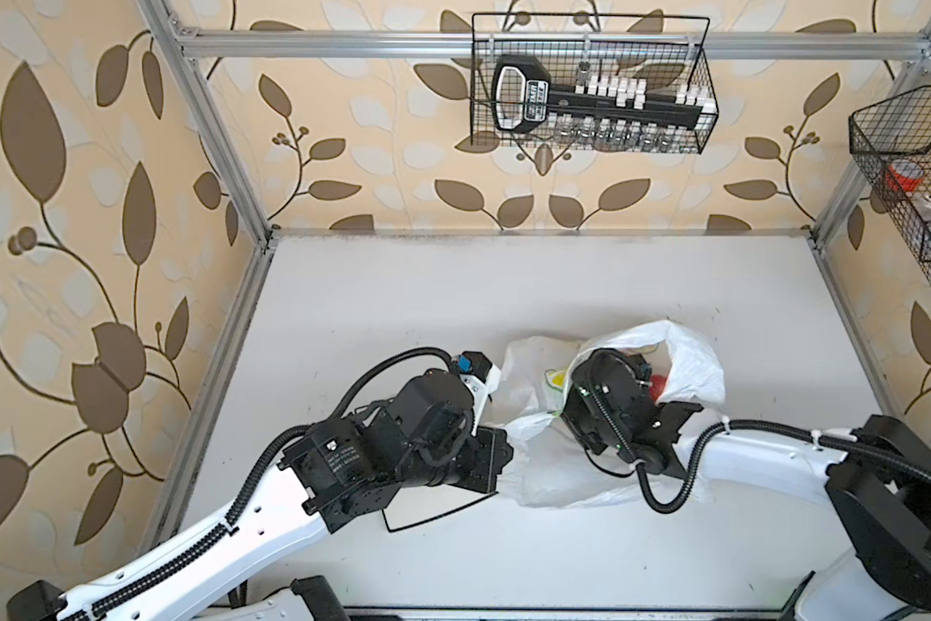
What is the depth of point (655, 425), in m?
0.67
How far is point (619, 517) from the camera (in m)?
0.75
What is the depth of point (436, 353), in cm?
68.2
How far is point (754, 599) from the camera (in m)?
0.80
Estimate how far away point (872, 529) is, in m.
0.45
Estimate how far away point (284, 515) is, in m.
0.46
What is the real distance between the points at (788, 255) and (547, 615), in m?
0.84
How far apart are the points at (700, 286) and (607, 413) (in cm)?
60.1
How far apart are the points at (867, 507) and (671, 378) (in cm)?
29.3
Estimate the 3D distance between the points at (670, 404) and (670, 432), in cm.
5.9
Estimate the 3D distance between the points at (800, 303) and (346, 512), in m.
0.95
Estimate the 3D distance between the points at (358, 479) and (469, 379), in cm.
19.0
